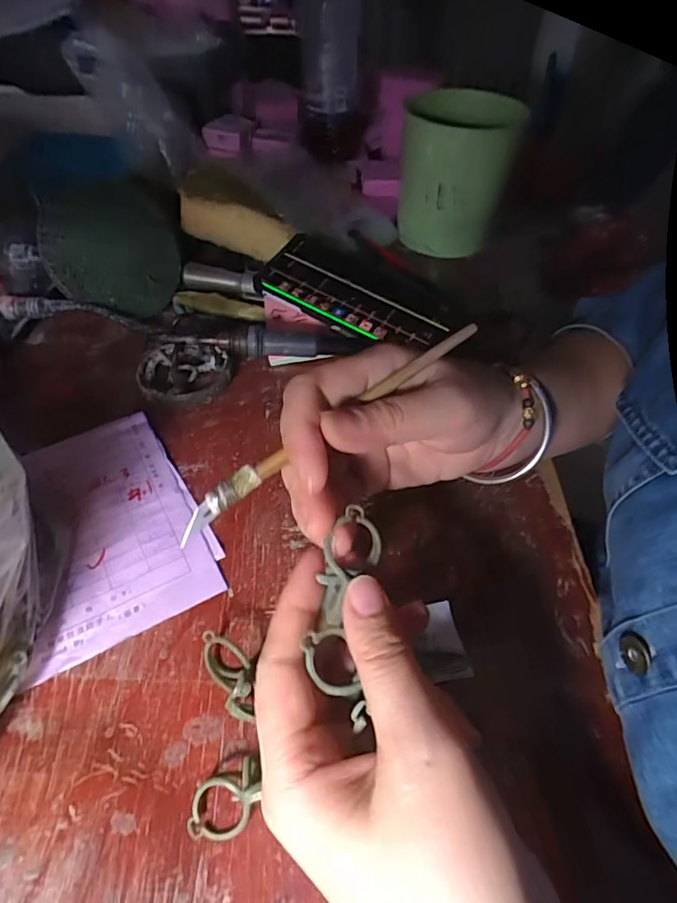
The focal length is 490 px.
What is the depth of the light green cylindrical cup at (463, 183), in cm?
49.9
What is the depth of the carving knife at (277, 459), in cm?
20.9
